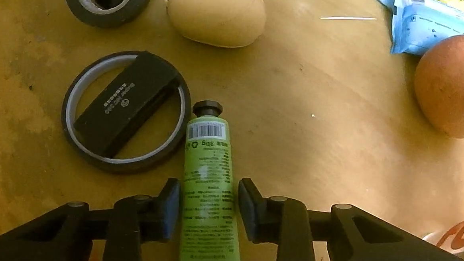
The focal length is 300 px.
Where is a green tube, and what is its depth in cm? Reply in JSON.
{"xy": [209, 242], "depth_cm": 11.8}
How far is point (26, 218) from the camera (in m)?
0.16
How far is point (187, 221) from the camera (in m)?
0.13
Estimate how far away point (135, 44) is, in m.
0.23
